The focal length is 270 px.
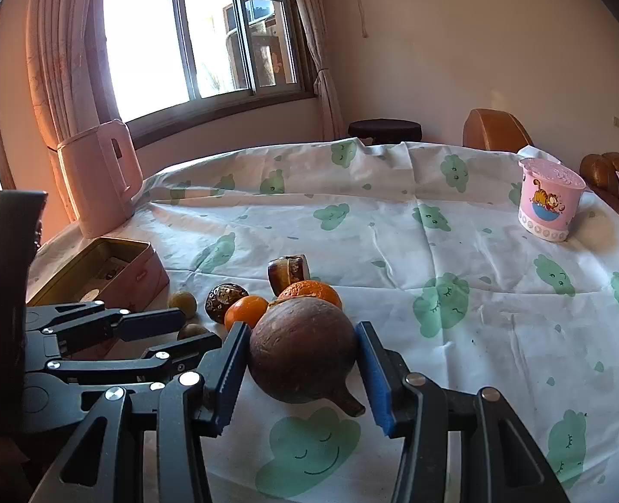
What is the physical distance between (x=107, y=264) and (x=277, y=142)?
1778 mm

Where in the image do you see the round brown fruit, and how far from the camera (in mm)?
[303, 350], 94 mm

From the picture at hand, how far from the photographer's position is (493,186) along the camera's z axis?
0.319 meters

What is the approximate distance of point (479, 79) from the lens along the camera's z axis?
1508 mm

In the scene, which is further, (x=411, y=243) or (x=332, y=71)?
(x=332, y=71)

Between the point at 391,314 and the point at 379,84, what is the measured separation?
8.086 feet

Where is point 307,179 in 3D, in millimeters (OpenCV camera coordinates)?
(-3, -110, 397)

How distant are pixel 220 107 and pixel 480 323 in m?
1.706

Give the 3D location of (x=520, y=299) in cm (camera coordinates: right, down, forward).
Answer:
(18.8, 4.0, 17.6)

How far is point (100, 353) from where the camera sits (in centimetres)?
17.2

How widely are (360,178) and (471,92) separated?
86.06 inches

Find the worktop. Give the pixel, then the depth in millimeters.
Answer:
(491, 307), 176 millimeters

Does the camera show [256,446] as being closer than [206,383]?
No

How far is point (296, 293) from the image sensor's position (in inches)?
6.88

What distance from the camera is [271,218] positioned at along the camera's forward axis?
34.7cm

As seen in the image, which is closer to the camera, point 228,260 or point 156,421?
point 156,421

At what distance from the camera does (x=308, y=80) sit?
198.3cm

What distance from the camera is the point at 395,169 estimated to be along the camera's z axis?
0.359 m

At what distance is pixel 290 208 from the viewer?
0.362m
